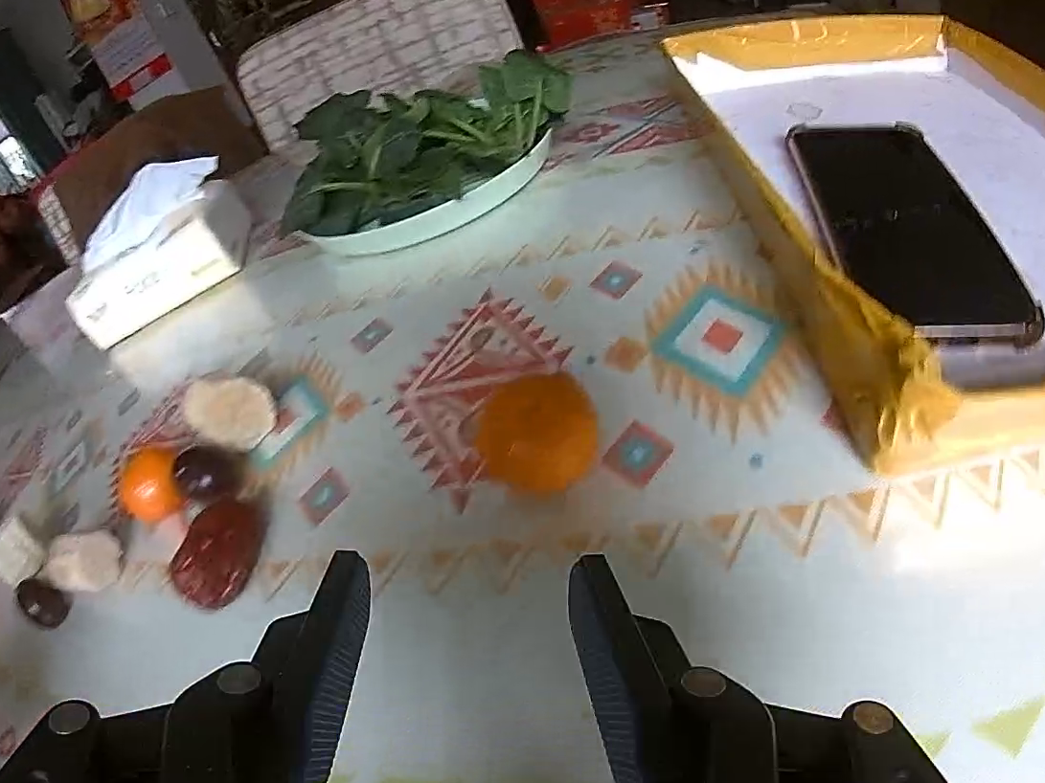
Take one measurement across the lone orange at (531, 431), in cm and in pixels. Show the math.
Actual span ≈ 3.6 cm
Edge pixels: (514, 376), (551, 494)
Span in the image = √((551 − 514)² + (494 − 376)²) = 124 px
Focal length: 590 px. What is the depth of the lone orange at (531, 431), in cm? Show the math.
Depth = focal length × actual span / span in the image = 590 × 3.6 / 124 = 17.1 cm
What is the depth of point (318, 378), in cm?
26.7
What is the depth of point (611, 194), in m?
0.282
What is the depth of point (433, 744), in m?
0.140
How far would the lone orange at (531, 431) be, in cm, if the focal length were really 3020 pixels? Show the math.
Depth = focal length × actual span / span in the image = 3020 × 3.6 / 124 = 87.7 cm
